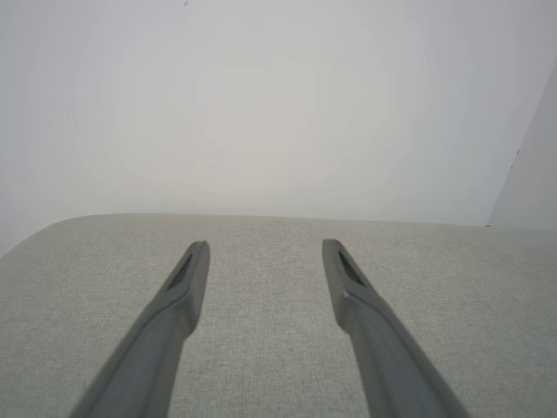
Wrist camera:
### What's the distance from my viewpoint to pixel (91, 20)?
1) 26.2 cm
2) 47.5 cm
3) 8.0 cm
4) 14.4 cm
2

### Say the depth of pixel (331, 386).
1) 43.6 cm
2) 83.1 cm
3) 22.9 cm
3

### How much farther than pixel (507, 237) is pixel (445, 204) from the camera?
1) 69.0 cm
2) 110.4 cm
3) 26.9 cm
4) 43.1 cm
3

### Work out how much farther pixel (192, 222) lies from the camera than pixel (320, 335) does.
1) 20.5 cm
2) 31.4 cm
1

